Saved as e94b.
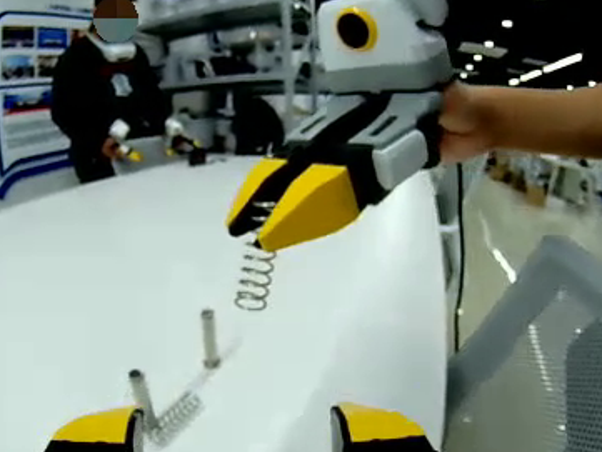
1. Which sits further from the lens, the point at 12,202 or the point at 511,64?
The point at 511,64, by depth.
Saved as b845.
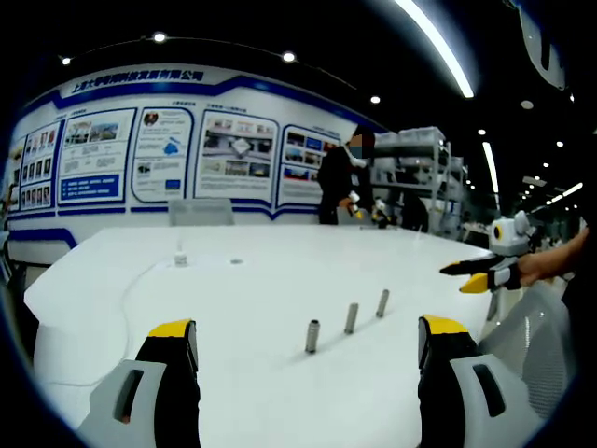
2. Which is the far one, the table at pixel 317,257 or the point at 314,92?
The point at 314,92, it's more distant.
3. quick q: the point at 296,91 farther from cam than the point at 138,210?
Yes
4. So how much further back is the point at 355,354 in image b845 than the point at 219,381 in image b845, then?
Something like 7.6 centimeters.
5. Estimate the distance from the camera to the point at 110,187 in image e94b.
I'd say 105.7 centimeters.
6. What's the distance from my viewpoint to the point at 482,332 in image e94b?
About 30.5 centimeters.
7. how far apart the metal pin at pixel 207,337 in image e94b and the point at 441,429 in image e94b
About 21.7 centimeters.
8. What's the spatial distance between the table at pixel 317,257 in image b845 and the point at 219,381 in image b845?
Straight line: 55.2 centimeters.
